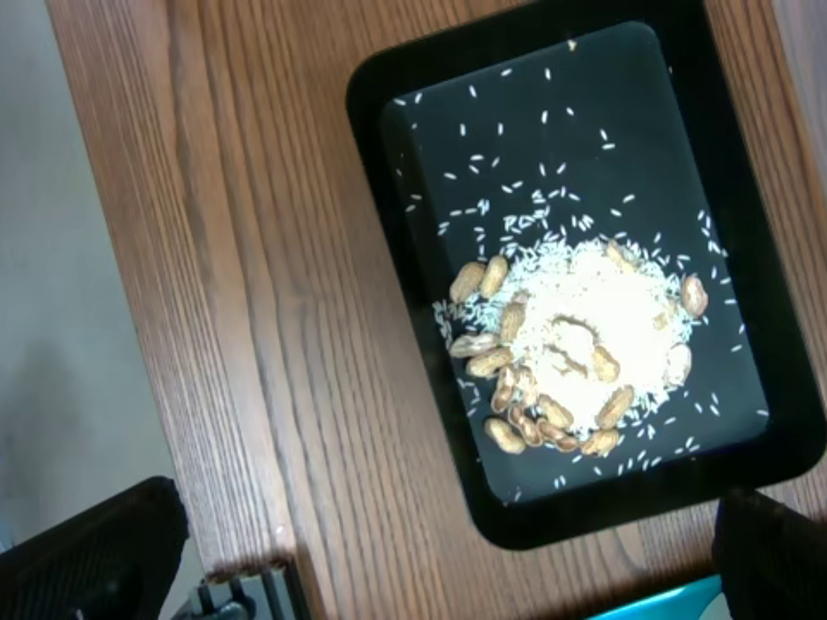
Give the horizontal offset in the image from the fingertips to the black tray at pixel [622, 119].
9.8 cm to the right.
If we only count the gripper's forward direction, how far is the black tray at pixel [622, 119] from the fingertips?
About 26.2 cm, forward only.
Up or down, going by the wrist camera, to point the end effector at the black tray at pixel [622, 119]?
Up, in its own frame.
